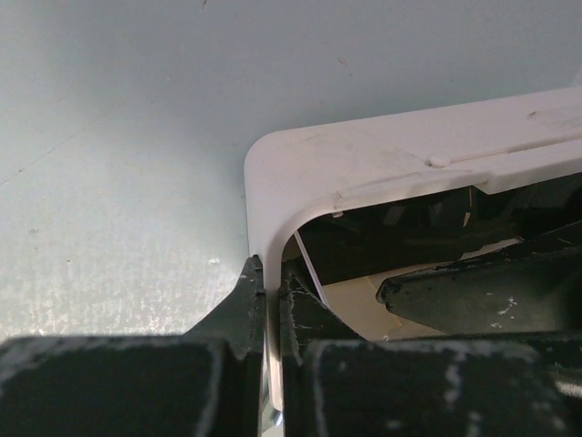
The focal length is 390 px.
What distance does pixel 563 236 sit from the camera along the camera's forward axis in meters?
0.135

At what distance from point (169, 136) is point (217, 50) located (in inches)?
1.26

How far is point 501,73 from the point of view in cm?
20.7

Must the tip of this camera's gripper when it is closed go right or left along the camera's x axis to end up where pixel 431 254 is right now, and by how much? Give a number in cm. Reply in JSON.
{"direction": "right", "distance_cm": 7.5}

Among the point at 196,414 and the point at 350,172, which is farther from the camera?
the point at 350,172

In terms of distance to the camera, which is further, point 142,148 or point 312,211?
point 142,148

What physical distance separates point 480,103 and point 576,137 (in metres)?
0.044

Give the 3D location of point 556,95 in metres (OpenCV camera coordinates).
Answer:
(0.120, -0.056, 0.179)

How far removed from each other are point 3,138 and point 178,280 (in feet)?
0.272

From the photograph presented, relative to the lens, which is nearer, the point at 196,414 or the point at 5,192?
the point at 196,414

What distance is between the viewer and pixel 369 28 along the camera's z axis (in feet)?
0.495

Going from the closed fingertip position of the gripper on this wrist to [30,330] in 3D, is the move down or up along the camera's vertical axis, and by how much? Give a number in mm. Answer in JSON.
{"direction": "down", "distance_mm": 22}

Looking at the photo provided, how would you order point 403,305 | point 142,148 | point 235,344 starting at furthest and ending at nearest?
point 403,305 > point 142,148 > point 235,344

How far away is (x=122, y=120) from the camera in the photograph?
0.120 meters

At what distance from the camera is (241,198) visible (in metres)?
0.160

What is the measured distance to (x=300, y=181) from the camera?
115mm

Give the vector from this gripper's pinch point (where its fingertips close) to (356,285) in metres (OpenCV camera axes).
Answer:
(0.038, 0.014, 0.047)

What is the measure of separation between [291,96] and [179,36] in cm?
4.7

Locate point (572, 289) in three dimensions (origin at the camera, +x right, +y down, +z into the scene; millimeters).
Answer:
(94, 24, 132)

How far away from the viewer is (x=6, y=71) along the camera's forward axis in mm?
99

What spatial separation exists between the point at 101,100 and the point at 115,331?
9.6 cm

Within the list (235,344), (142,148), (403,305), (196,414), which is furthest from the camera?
(403,305)

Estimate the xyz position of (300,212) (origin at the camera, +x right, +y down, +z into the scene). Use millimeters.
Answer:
(2, -2, 102)

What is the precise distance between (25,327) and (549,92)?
9.51 inches

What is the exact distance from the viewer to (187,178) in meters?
0.142

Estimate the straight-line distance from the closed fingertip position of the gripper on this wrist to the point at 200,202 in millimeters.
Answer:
39

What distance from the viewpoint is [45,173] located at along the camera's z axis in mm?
116
